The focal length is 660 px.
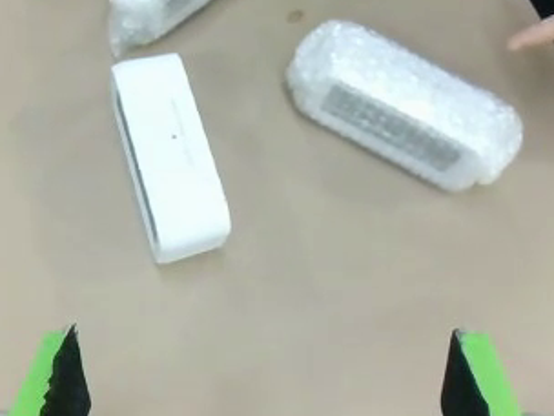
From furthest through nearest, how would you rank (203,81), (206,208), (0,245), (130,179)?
1. (203,81)
2. (130,179)
3. (0,245)
4. (206,208)

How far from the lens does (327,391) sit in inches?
18.18

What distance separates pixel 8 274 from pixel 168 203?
13.8cm

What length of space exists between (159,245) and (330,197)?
154 mm

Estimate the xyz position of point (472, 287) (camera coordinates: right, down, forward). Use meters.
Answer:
(0.154, 0.064, 0.505)

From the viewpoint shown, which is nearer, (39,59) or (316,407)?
(316,407)

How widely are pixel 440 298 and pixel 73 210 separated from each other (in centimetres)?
28.3

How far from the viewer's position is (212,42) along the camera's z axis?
1.717 feet

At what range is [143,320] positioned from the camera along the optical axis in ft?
1.482

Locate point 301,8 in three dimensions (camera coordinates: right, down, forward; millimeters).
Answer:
(22, -170, 549)

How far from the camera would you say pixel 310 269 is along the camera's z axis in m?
0.485

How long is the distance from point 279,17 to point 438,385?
324 millimetres

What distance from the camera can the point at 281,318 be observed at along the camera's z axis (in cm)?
47.1

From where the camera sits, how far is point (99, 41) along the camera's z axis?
50.5 centimetres

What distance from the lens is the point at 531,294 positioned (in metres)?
0.514

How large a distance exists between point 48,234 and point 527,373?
15.06 inches

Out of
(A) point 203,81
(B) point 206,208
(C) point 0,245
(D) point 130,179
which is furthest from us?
(A) point 203,81

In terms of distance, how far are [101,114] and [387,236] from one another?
23.8cm

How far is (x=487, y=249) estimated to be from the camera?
20.38 inches

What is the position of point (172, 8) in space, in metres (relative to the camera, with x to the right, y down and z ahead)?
(-0.078, -0.150, 0.480)

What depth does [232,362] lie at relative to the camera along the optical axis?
455 millimetres

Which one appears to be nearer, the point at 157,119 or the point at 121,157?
the point at 157,119

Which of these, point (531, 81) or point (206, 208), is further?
point (531, 81)
